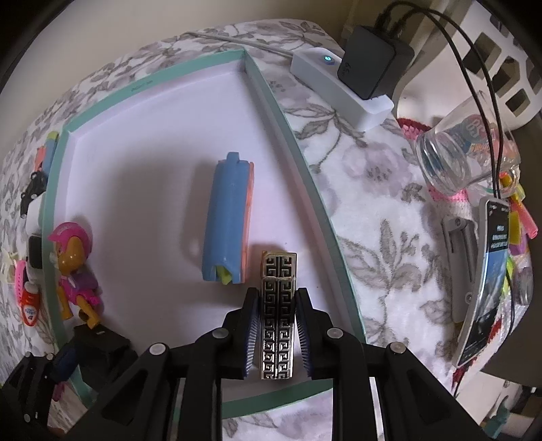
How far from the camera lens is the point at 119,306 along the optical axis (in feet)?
0.397

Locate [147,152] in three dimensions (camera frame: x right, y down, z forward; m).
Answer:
(-0.111, -0.076, 0.147)

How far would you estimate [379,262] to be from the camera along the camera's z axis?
0.473ft

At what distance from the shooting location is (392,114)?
18.9cm

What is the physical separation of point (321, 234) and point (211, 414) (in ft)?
0.371

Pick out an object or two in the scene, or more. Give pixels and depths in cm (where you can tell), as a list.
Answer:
- tray [301, 165]: 12.7 cm
- blue-and-orange case [227, 217]: 9.8 cm
- black-and-silver patterned case [278, 271]: 12.0 cm
- glass jar [454, 156]
- phone [488, 282]

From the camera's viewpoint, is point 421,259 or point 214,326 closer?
point 214,326

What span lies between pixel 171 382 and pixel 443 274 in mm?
217

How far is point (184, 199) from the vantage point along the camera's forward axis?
0.462 ft

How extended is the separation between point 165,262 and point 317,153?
14.3 centimetres

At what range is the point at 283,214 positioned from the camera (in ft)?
0.472

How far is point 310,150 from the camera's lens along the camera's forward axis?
159 mm

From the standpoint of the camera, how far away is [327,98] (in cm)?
17.0

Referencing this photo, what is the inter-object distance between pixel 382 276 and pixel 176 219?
6.21 inches

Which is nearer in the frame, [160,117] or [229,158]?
[229,158]

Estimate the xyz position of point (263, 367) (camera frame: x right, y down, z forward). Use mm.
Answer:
(-6, 77, 108)

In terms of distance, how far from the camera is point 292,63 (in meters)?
0.169

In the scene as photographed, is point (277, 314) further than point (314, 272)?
No
